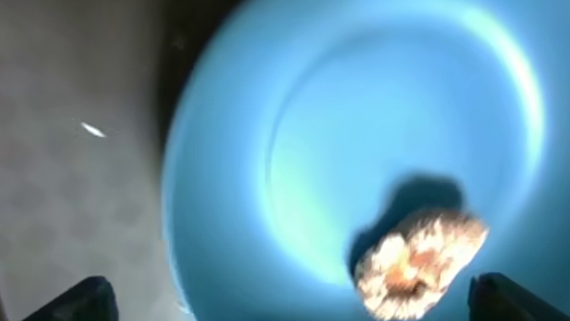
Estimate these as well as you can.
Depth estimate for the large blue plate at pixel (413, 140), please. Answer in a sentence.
Relative to the camera, the large blue plate at pixel (413, 140) sits at a depth of 23.0 centimeters.

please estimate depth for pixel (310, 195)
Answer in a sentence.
The distance from the camera to pixel (310, 195) is 22.4 centimeters.

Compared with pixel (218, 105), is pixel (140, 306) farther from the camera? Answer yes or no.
yes

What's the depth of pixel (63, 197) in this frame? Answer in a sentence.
Pixel (63, 197) has a depth from the camera of 20.0 centimeters.

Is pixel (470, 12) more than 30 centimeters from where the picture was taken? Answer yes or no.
no

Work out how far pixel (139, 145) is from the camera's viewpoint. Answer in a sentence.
The distance from the camera to pixel (139, 145) is 20.3 centimeters.

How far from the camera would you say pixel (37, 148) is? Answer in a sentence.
The distance from the camera to pixel (37, 148) is 19.3 centimeters.

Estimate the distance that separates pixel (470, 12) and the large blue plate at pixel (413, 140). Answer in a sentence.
The distance separating pixel (470, 12) and the large blue plate at pixel (413, 140) is roughly 6.2 centimeters.

